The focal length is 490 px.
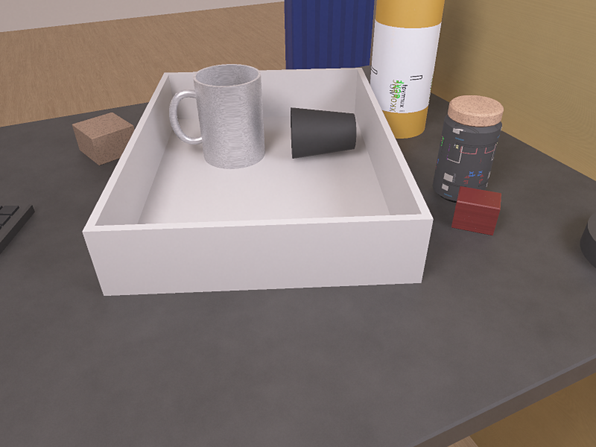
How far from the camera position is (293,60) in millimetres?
1727

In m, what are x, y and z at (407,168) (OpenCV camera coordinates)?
(0.111, -0.055, 0.493)

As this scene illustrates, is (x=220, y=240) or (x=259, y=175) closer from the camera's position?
(x=220, y=240)

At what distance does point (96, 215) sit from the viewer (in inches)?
16.96

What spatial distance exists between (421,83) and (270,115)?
0.24 metres

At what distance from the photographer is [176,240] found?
42.2cm

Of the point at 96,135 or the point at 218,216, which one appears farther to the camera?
the point at 96,135

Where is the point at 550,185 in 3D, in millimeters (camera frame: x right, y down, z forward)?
(315, -47, 606)

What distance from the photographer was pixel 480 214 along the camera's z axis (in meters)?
0.52

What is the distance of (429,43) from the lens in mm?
643

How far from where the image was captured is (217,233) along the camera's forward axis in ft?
1.38

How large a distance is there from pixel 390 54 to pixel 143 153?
1.138ft

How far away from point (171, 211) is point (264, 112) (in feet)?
0.92

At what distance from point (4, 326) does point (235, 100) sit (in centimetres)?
34.0

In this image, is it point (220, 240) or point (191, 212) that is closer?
point (220, 240)

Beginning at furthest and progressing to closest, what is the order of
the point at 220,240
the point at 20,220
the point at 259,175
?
the point at 259,175
the point at 20,220
the point at 220,240

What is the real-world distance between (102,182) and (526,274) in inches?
19.92

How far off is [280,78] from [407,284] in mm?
413

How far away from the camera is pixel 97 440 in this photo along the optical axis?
34.0cm

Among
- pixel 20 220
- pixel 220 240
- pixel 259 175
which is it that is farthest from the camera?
pixel 259 175

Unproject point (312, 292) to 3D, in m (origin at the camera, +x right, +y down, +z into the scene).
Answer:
(0.014, 0.065, 0.457)

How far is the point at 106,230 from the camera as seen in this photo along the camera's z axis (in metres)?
0.41

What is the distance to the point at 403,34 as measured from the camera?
63.1 centimetres
